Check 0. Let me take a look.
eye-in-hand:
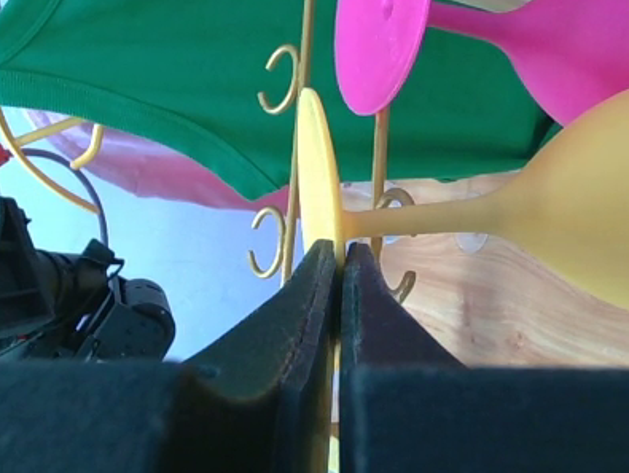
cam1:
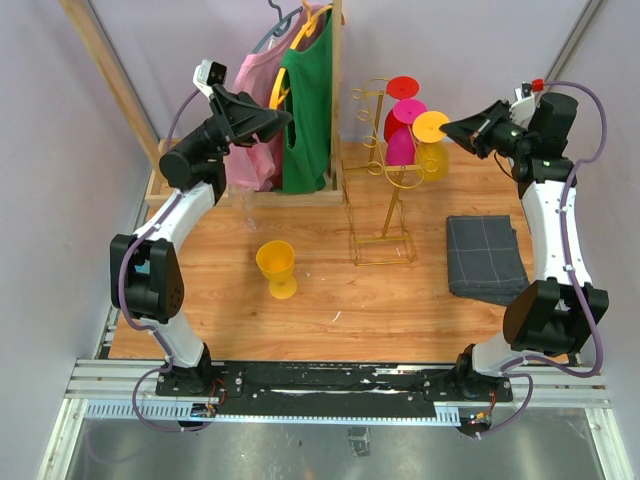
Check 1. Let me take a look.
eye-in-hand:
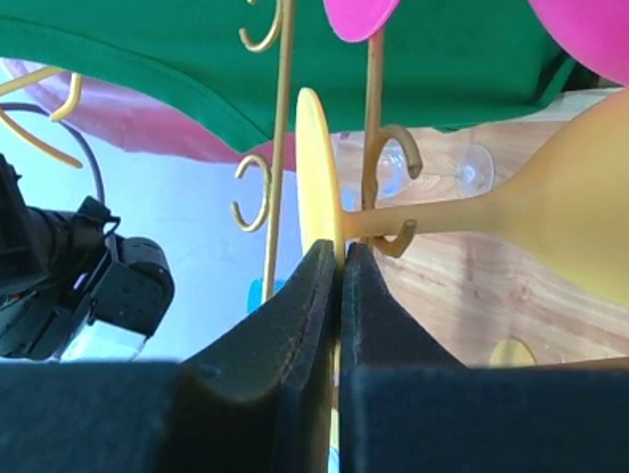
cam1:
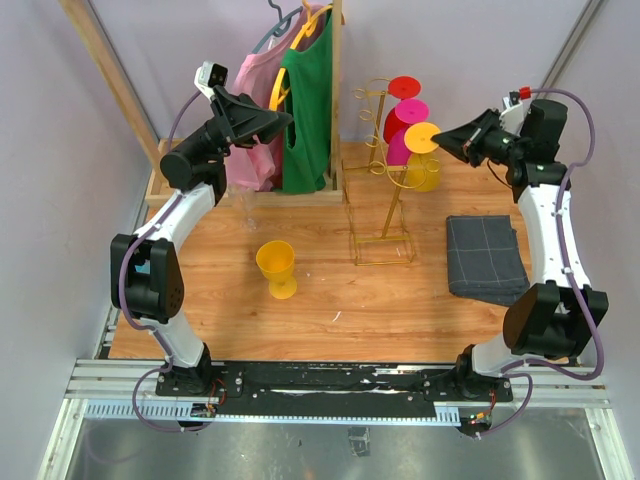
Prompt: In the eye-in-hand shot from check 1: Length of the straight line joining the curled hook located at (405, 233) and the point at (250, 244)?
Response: 865 mm

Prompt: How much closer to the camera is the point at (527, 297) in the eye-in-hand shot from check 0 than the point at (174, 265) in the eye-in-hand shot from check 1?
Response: 357 mm

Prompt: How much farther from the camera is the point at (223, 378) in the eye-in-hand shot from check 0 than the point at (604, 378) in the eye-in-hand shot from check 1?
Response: 41 mm

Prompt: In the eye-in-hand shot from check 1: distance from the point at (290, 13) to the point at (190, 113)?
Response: 185 mm

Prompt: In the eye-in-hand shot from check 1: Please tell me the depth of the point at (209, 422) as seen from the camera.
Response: 41 mm

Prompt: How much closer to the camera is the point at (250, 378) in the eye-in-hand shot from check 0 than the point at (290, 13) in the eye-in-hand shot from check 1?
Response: 165 mm

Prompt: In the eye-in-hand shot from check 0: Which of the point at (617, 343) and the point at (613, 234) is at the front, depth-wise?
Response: the point at (613, 234)

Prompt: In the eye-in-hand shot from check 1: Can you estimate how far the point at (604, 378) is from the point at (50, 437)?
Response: 29 mm

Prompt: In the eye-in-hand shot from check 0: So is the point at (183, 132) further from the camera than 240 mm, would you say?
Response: yes

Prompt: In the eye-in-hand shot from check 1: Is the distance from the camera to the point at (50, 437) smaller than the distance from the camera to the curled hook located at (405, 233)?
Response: yes

